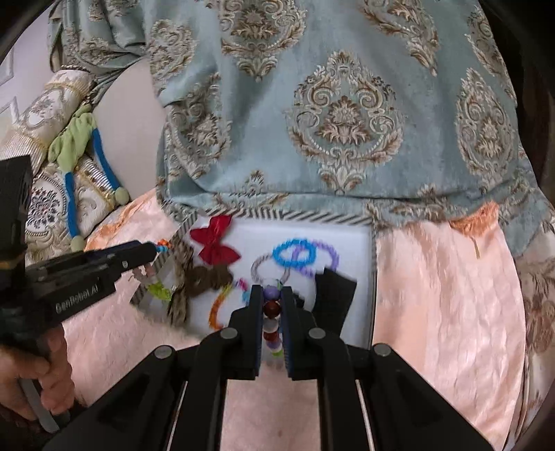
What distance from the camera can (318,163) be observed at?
0.352 meters

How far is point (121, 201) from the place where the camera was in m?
0.733

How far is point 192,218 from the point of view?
0.401 m

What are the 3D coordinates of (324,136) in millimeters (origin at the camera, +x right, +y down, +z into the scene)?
(98, -176, 335)

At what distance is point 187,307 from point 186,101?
412 mm

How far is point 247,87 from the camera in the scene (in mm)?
333

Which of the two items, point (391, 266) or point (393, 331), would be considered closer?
point (393, 331)

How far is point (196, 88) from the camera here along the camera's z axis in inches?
14.14

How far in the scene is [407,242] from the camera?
10.72 inches

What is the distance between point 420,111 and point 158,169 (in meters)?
0.589

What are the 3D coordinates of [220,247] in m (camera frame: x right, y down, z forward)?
(-0.078, 0.017, 0.342)

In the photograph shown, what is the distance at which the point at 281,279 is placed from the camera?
0.290 m

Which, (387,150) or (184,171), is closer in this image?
(387,150)

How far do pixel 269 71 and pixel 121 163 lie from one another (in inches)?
26.42

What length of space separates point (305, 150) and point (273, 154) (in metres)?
0.065

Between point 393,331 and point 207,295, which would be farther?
point 207,295

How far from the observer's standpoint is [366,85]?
26.4 cm

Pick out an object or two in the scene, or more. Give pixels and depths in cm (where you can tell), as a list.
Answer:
- striped-rim white tray (373,263): 24.7 cm
- black pouch (334,293): 21.7 cm
- multicoloured bead bracelet (272,308)
- red bow (215,244): 34.6 cm
- green-and-blue cord (74,149)
